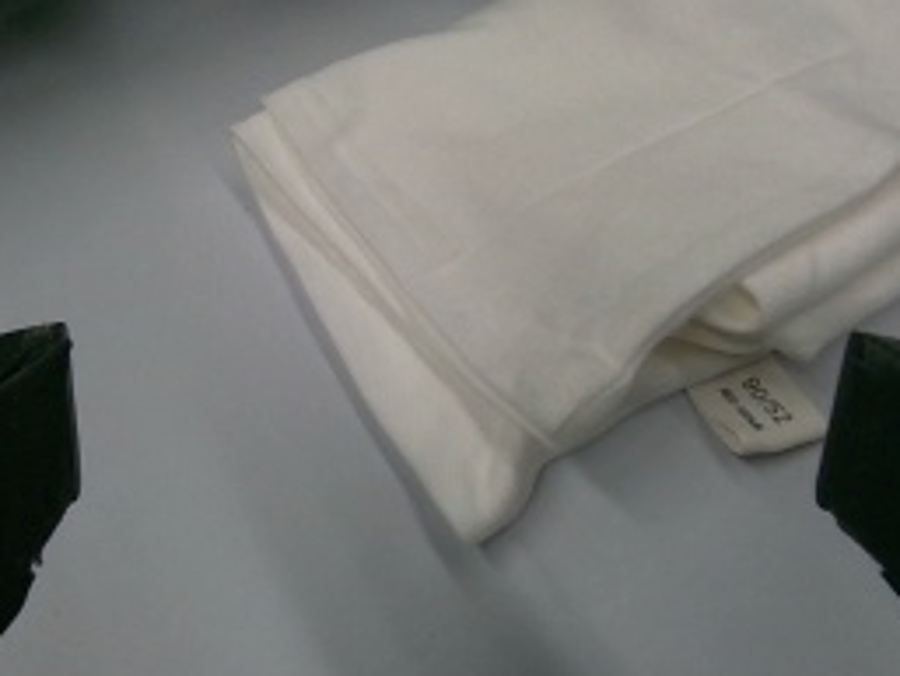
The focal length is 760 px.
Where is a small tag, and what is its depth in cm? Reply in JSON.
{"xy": [754, 401], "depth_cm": 16.4}
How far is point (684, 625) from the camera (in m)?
0.145
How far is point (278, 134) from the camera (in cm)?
21.7
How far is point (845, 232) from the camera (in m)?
0.152
